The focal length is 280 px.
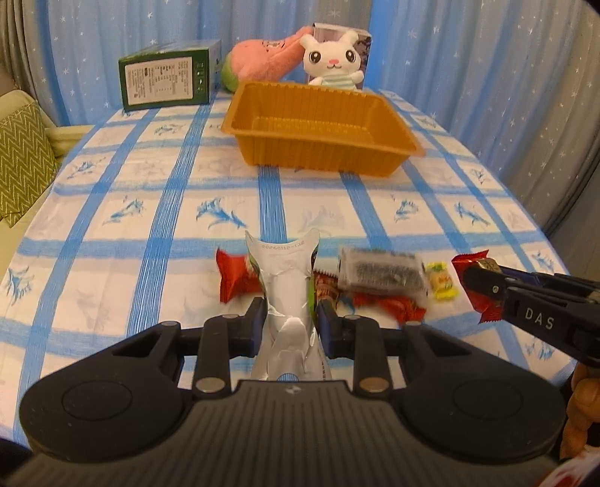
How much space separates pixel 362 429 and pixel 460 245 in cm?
34.2

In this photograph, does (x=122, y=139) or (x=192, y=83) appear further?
(x=192, y=83)

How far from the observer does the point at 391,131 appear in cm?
42.7

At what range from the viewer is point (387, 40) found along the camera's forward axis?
0.700m

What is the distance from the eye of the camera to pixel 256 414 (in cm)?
5.0

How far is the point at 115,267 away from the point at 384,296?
26.4cm

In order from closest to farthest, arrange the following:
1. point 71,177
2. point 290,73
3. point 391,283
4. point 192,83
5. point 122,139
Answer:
1. point 391,283
2. point 71,177
3. point 122,139
4. point 192,83
5. point 290,73

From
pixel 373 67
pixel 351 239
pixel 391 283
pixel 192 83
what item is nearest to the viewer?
pixel 391 283

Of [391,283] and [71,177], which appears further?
[71,177]

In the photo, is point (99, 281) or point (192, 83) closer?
point (99, 281)

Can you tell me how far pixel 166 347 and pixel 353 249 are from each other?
19.3cm

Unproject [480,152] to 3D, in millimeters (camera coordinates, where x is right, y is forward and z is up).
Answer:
(757, 907, 342)

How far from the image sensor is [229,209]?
32.1 cm

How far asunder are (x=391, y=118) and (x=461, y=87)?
0.573 m

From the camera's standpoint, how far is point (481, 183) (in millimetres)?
442

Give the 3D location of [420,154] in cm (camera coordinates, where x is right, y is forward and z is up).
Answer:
(17.6, 34.6, 11.4)

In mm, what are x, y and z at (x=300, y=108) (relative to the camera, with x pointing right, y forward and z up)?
(15, 484, 241)

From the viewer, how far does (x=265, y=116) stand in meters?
0.491

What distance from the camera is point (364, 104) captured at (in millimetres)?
481

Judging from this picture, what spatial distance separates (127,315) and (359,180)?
340mm

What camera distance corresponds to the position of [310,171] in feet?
1.289

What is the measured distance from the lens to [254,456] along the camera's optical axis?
3.9cm

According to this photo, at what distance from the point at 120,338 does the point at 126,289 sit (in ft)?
0.171
